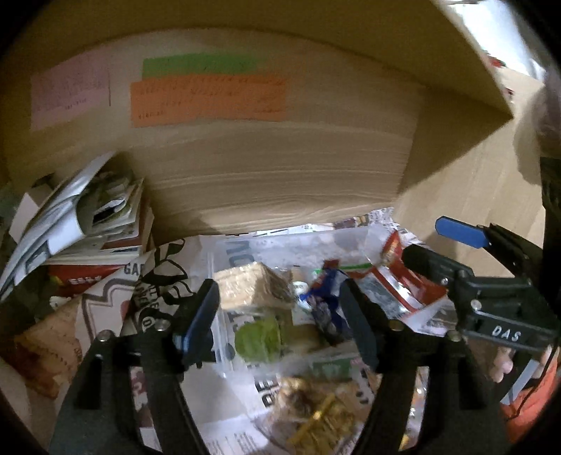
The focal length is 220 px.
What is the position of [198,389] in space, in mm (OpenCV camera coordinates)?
(-83, 164, 161)

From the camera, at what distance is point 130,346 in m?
0.06

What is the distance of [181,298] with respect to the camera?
0.25m

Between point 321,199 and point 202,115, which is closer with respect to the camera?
point 202,115

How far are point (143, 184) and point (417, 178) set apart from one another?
51.6cm

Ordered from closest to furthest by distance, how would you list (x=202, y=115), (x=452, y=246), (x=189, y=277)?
1. (x=202, y=115)
2. (x=189, y=277)
3. (x=452, y=246)

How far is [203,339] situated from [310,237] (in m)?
0.33

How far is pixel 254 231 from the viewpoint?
1.227ft

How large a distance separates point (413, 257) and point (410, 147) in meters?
0.39

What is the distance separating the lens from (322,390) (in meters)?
0.15

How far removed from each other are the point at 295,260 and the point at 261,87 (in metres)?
0.27

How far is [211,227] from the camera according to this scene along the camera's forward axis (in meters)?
0.34

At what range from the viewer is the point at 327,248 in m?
0.39

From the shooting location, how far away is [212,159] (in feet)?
0.91

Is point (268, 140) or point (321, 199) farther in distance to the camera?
point (321, 199)

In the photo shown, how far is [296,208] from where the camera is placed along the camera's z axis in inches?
15.07

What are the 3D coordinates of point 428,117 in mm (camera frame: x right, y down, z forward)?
(313, -231, 334)

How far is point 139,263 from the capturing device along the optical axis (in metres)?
0.19

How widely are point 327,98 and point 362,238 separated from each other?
275 millimetres

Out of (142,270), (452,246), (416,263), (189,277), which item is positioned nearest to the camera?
(416,263)

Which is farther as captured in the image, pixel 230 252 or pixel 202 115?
pixel 230 252

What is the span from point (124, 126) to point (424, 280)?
0.41 metres

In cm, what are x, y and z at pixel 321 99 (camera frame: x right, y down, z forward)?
(6.1, -19.1, 27.7)
